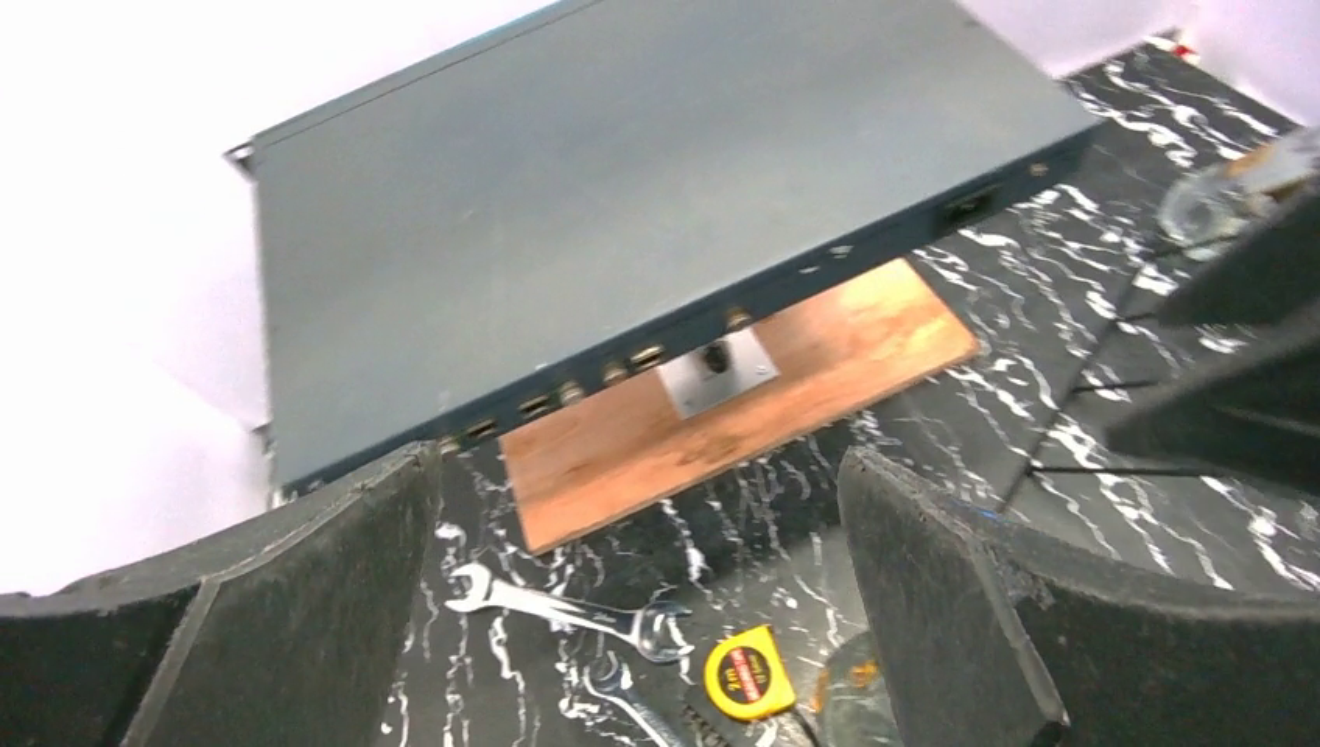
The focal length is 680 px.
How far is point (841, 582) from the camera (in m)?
0.523
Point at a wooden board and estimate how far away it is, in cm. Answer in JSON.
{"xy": [607, 455], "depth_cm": 62.5}
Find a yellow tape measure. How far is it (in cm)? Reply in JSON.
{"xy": [749, 688], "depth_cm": 47.8}
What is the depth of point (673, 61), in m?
0.412
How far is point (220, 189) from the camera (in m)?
0.579
